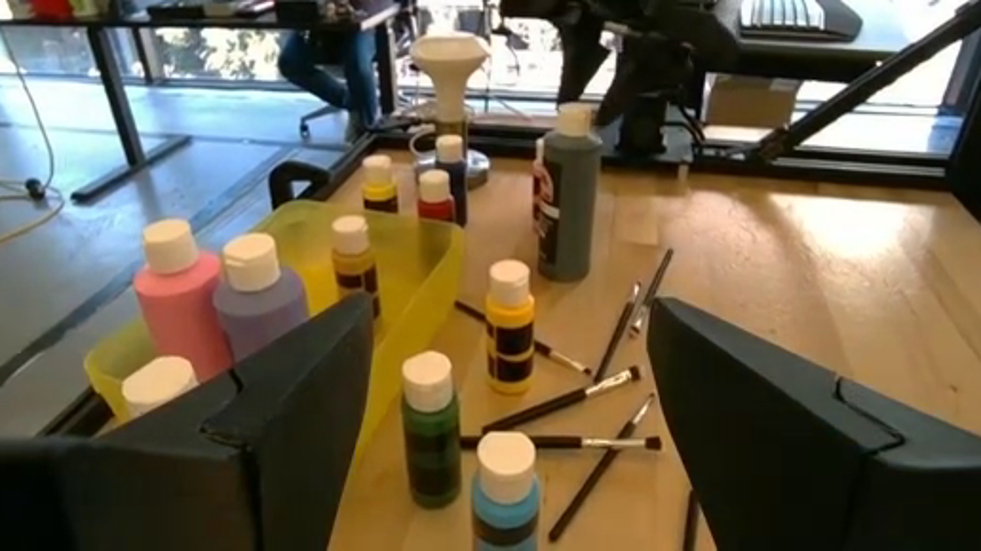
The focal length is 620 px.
Relative to the jaws and in their own frame, the small paint bottle at (x=428, y=407) is 2.4 centimetres left, 15.8 centimetres down and 18.4 centimetres forward.
The distance separating the grey bottle at (x=571, y=143) from the fingertips is 42.7 centimetres.
The gap between the jaw tips and the white cap at (x=504, y=449) is about 20.0 centimetres.
